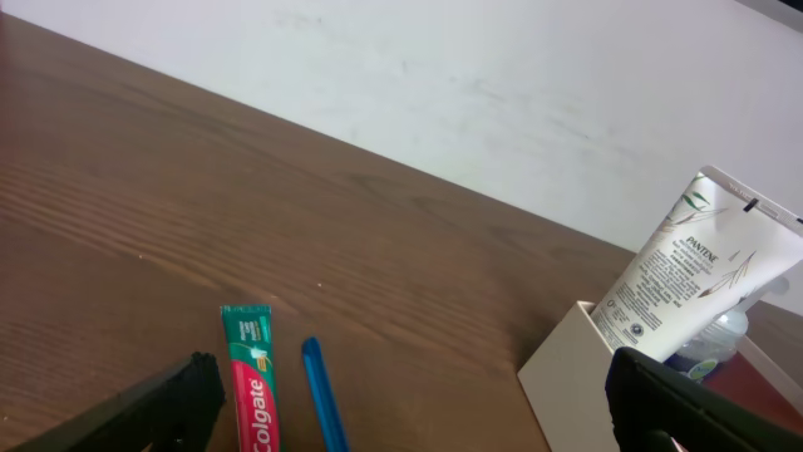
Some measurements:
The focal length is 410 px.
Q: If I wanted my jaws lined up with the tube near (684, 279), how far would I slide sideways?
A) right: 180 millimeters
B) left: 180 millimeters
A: A)
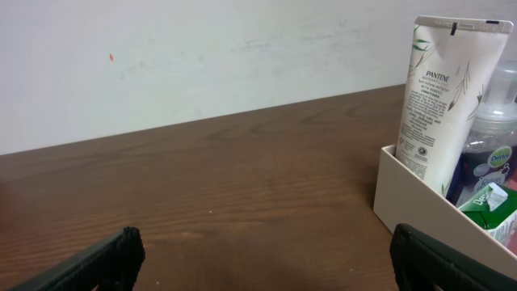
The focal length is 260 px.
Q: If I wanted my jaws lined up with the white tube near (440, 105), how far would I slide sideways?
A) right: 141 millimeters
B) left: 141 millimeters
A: A)
